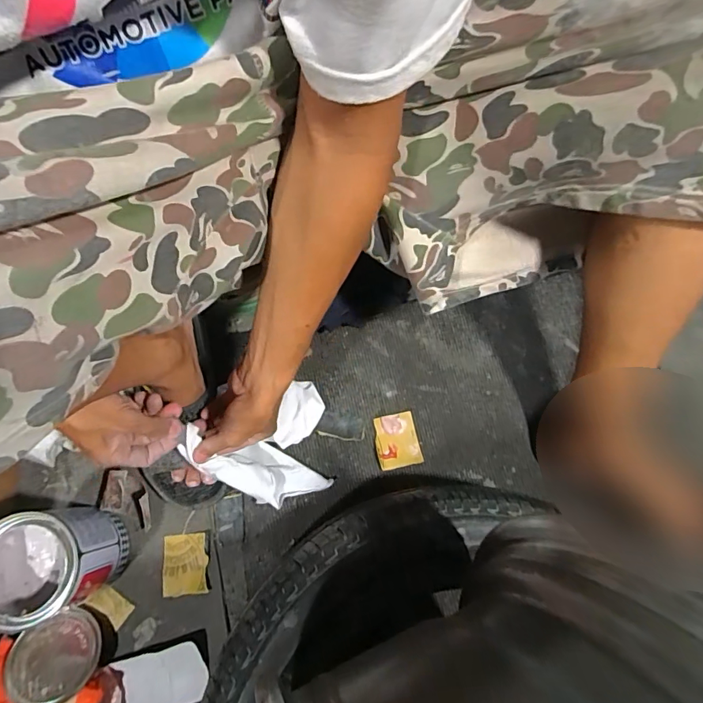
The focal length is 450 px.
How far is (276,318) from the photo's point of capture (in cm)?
39.6

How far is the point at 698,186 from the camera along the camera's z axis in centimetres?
35.0

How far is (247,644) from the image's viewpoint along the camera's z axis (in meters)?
0.406

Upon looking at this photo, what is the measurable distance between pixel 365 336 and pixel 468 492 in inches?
10.29

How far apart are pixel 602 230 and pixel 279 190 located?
31.2 cm

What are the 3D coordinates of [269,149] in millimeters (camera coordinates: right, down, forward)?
(-61, -149, 332)

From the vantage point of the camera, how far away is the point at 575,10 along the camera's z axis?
300 mm

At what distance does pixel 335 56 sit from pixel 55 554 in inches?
21.31

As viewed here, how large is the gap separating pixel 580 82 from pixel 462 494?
0.367 meters

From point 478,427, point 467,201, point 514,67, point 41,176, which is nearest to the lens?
point 41,176

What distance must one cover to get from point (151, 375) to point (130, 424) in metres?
0.051

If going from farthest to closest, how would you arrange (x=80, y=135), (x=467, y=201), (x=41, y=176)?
(x=467, y=201), (x=80, y=135), (x=41, y=176)

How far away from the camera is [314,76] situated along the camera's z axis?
0.841ft

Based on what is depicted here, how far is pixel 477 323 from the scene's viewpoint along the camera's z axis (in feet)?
2.174

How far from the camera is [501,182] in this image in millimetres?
375

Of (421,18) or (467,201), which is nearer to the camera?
(421,18)

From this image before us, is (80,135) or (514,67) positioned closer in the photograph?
(80,135)

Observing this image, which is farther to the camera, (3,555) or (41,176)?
(3,555)

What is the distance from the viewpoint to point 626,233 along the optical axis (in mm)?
408

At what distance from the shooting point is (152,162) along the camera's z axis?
0.733ft

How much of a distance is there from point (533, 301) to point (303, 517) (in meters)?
0.446

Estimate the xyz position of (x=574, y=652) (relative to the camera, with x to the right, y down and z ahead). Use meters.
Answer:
(0.115, 0.156, 0.240)

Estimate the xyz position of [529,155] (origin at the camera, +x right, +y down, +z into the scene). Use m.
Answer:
(0.135, -0.149, 0.351)
